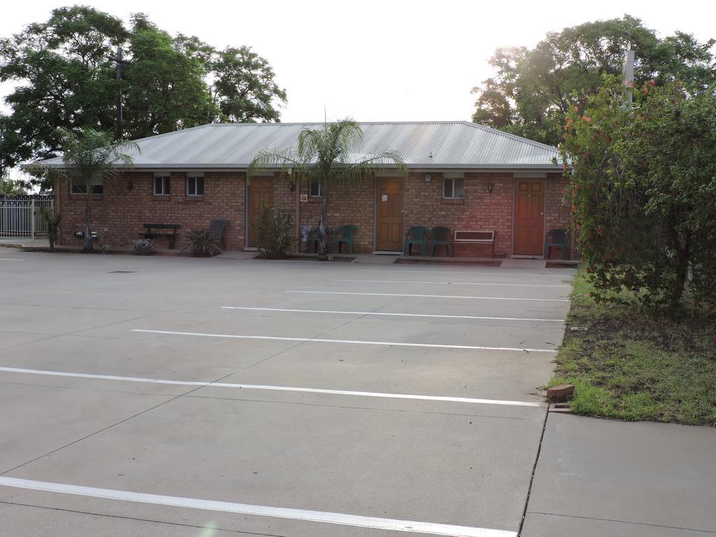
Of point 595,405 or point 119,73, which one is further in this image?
point 119,73

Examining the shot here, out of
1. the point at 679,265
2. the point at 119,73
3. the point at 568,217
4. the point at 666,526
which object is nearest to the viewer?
the point at 666,526

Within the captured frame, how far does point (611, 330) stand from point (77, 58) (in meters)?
36.7

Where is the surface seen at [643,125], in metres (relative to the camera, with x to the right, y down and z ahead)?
(3.05, -1.53, 7.67)

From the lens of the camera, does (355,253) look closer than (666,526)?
No

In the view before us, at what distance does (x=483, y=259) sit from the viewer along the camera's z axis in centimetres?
2130

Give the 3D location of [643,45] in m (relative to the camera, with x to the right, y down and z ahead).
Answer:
(14.57, -11.40, 36.69)

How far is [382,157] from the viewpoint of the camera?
2217 cm

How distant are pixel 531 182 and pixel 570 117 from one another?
12.6 m

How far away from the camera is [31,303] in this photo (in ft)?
36.5

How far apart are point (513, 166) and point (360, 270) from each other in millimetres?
6080

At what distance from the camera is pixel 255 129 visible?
28297 mm

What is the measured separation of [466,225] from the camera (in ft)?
73.9

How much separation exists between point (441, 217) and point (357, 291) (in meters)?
9.86

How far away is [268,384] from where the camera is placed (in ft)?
19.7

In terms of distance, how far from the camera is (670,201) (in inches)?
291

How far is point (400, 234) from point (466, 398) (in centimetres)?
1764

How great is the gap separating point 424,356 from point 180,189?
64.0 ft

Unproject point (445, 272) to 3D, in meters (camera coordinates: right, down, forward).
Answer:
(2.22, 0.10, 18.22)

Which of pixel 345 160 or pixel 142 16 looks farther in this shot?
pixel 142 16

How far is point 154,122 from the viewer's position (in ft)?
128

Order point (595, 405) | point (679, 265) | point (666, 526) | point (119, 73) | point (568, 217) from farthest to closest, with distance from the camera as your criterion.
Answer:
1. point (119, 73)
2. point (568, 217)
3. point (679, 265)
4. point (595, 405)
5. point (666, 526)

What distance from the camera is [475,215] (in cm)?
2244
